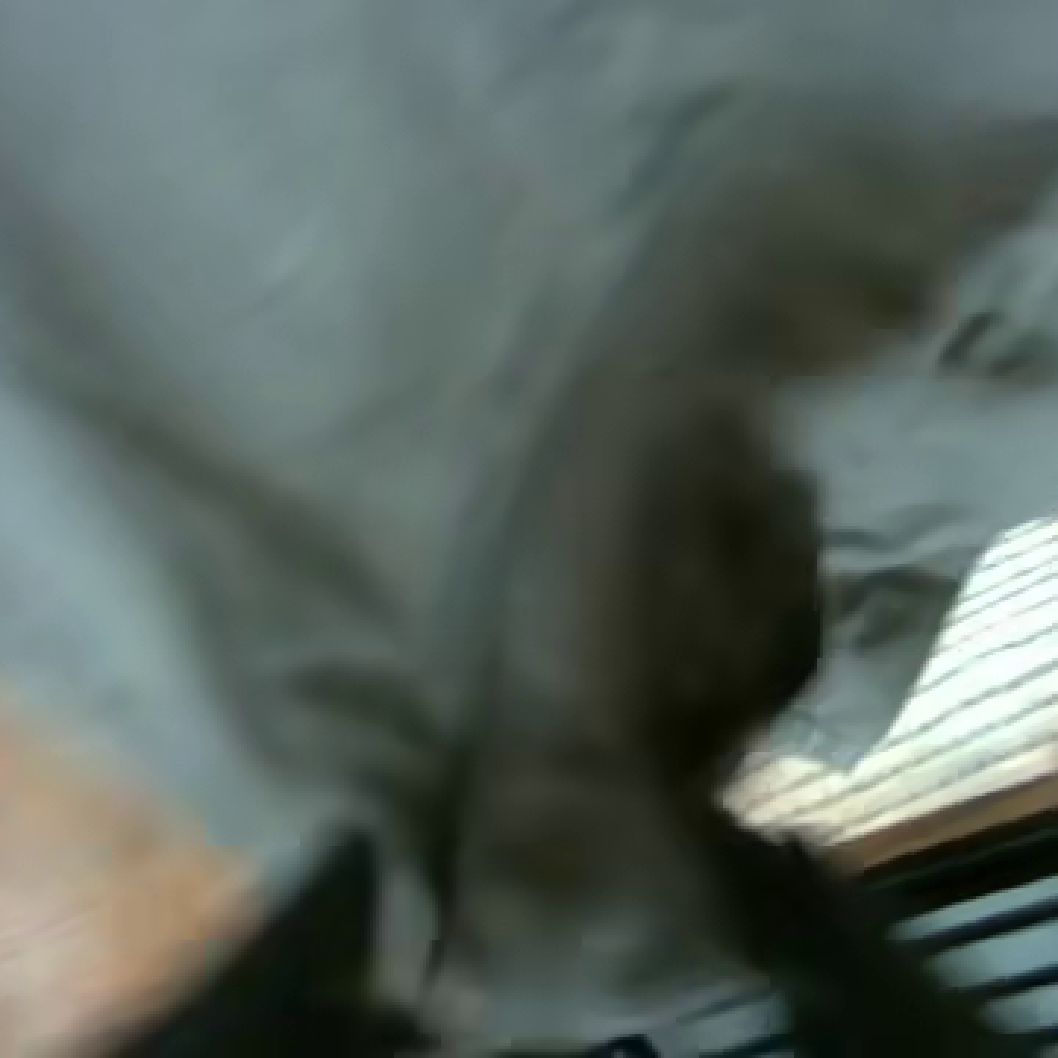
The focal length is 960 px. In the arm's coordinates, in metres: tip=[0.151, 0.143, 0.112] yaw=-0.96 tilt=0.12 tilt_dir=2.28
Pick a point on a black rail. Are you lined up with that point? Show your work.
Black rail: at (1053, 844)
Spot straight below the gripper: (643, 450)
Error right in the image ≈ 0.097 m
Error up in the image ≈ -0.083 m
Image right, in the arm's axes = (cos(yaw), sin(yaw)) = (cos(-0.96), sin(-0.96)) = (0.574, -0.819)
Image up, in the arm's axes = (-sin(yaw), cos(yaw)) = (0.819, 0.574)
Move = error right × image right + error up × image up = 0.097 × (0.574, -0.819) + (-0.083) × (0.819, 0.574) = (-0.012, -0.127) m
New position = tip + move = (0.151, 0.143) + (-0.012, -0.127) = (0.139, 0.016) m
Length of the move = √((-0.012)² + (-0.127)²) = 0.128 m
Lined up (within 0.02 m)? 0.128 ≥ 0.02, so no
